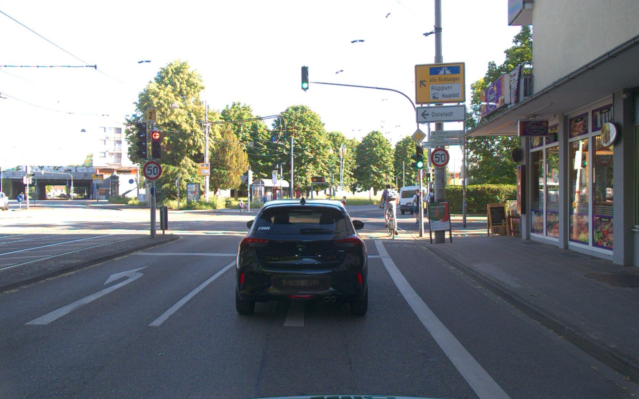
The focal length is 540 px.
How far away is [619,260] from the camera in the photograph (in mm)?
10301

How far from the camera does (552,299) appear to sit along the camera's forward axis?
7.28m

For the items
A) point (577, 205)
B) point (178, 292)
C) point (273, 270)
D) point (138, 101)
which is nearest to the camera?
point (273, 270)

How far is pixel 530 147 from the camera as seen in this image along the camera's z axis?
16118 millimetres

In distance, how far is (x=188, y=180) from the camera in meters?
60.2

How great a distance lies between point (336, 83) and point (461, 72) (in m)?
5.15

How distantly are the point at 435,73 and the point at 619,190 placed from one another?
25.4ft

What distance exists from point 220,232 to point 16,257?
8729mm

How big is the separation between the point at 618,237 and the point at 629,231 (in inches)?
13.4

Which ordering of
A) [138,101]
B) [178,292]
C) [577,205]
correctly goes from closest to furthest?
[178,292], [577,205], [138,101]

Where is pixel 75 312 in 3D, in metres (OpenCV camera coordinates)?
(-3.18, 1.42, 6.86)

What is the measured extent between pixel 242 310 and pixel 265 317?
0.47 m

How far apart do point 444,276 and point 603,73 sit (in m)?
4.30

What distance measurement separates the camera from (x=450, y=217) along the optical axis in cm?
3480

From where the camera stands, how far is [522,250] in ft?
42.7

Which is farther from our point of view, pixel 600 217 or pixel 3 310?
pixel 600 217

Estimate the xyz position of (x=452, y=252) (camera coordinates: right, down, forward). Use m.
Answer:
(3.20, 1.33, 13.43)

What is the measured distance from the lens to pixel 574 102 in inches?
456

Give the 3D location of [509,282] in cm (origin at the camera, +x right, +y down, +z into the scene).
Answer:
(299, 133, 868)

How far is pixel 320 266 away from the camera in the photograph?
21.1ft

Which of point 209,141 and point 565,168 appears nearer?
point 565,168

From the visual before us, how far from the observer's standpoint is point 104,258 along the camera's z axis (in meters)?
11.7

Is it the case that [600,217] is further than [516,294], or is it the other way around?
[600,217]
